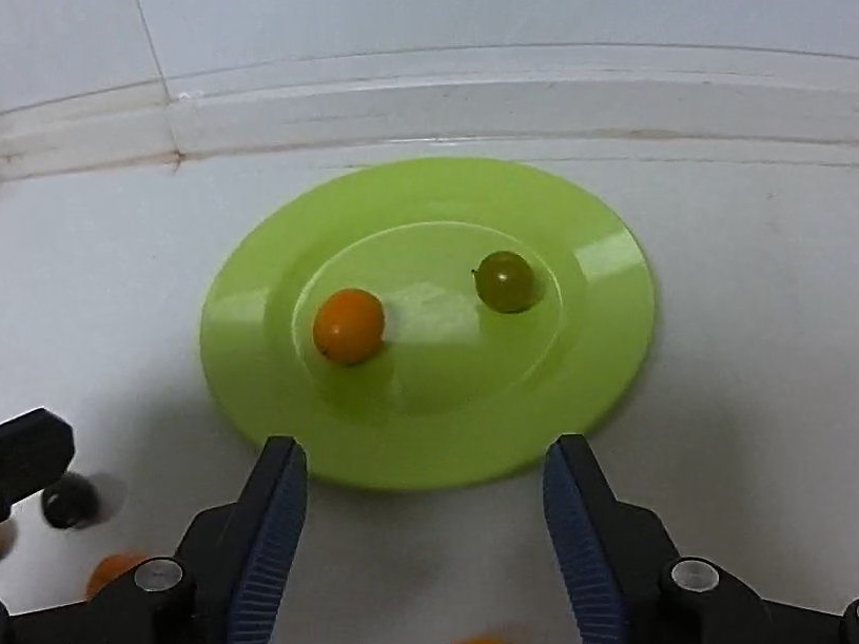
1. If only a small patch of counter is free, is the green plate located at (465, 396) the worse one to put there rather than the orange located at (348, 330)?
Yes.
2. In a largest-first ranking, would it be wrong to place the green plate located at (465, 396) ahead of the orange located at (348, 330)?
No.
